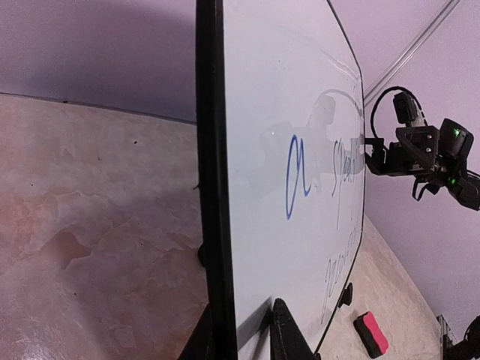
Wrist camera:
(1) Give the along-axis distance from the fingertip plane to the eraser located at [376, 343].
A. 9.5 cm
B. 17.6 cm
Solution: A
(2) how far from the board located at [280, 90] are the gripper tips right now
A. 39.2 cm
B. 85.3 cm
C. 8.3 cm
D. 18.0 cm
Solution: C
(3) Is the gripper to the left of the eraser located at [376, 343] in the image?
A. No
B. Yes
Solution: B
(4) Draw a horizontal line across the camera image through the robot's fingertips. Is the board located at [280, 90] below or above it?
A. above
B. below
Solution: A
